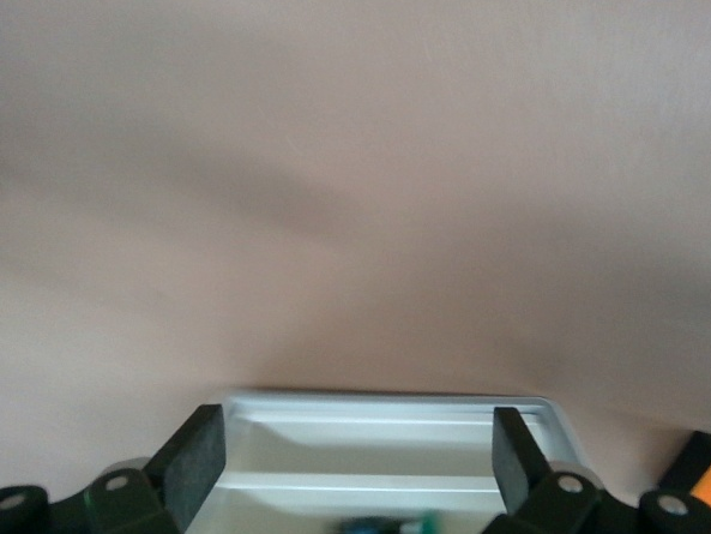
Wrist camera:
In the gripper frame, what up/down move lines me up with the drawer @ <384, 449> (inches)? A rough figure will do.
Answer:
5 in down
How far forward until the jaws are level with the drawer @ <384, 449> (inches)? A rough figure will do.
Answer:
9 in
